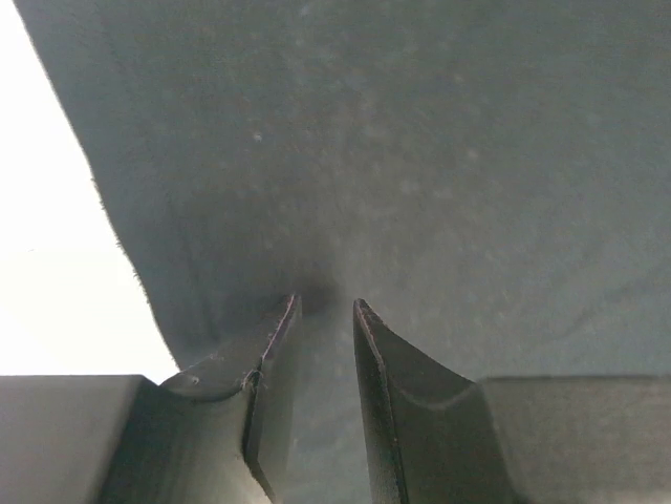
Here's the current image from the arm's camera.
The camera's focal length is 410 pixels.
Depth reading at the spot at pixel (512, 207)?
16.7cm.
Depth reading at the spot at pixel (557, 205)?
17.2cm.
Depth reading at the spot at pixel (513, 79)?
14.3cm.
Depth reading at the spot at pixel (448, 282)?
17.8cm.
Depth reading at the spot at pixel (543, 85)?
14.6cm.
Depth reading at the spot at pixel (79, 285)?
14.2cm.
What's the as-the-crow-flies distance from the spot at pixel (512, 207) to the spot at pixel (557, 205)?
2.2cm.
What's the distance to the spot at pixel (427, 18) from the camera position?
12.8cm.
